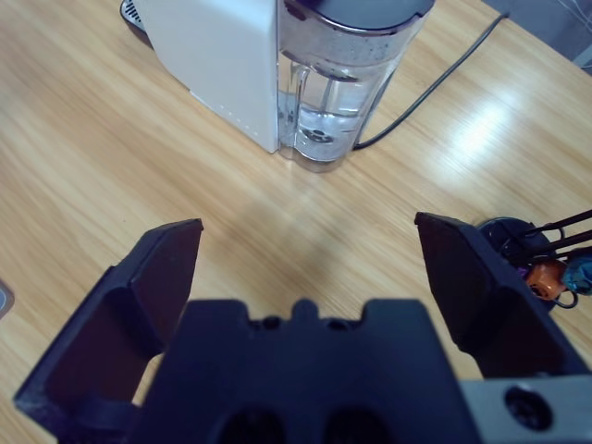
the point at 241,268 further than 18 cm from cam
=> yes
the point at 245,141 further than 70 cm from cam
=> no
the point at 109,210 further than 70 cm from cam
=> no
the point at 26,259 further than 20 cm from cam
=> yes
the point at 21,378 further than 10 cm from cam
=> yes
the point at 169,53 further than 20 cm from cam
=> yes
